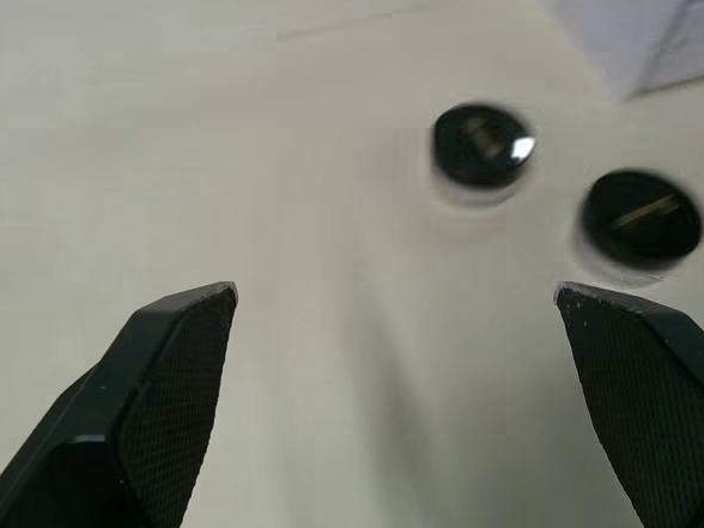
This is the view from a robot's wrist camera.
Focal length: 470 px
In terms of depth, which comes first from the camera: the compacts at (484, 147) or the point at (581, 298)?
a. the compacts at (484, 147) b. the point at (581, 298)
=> b. the point at (581, 298)
